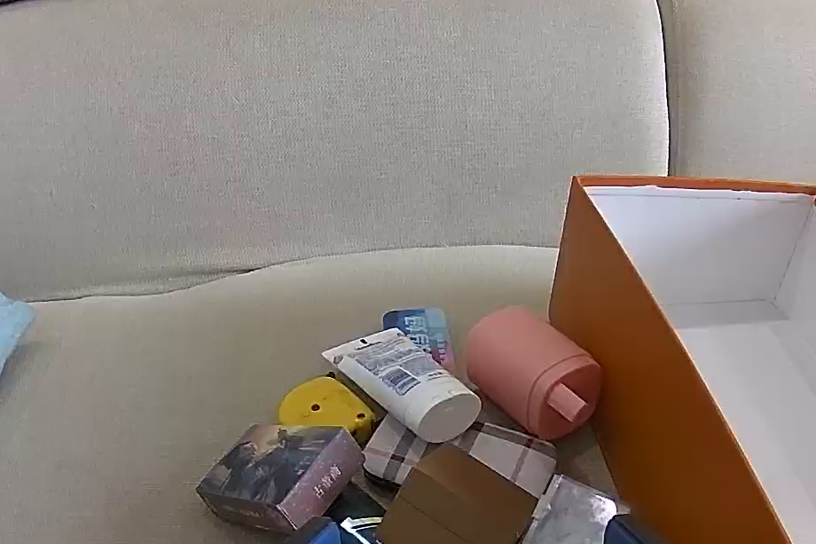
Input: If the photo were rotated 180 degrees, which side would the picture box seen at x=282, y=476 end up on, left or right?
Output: Right
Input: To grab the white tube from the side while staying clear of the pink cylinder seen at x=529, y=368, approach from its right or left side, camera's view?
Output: Left
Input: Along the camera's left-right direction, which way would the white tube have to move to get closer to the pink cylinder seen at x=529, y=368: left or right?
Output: Right
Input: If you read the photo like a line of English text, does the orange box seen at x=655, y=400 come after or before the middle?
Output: After
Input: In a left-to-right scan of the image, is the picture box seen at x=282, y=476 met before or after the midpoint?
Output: Before
